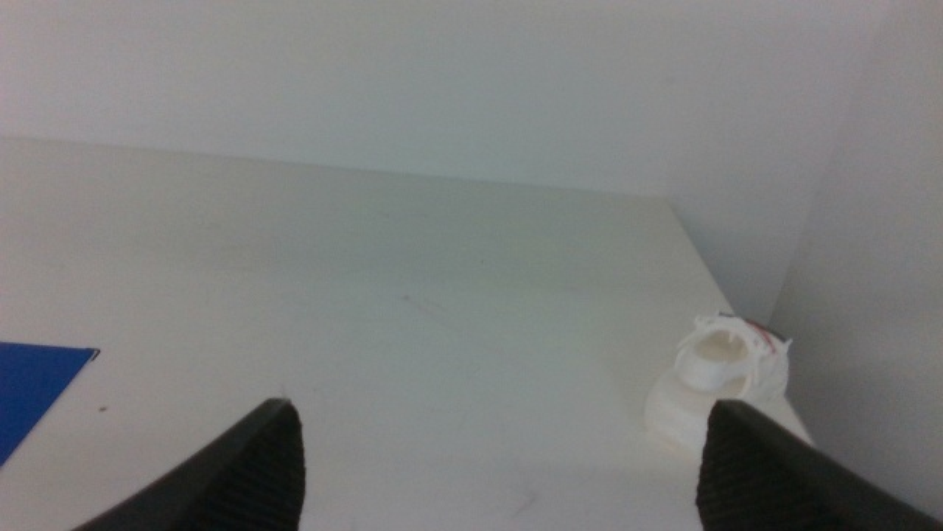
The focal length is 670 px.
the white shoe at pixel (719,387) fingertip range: 10.6 in.
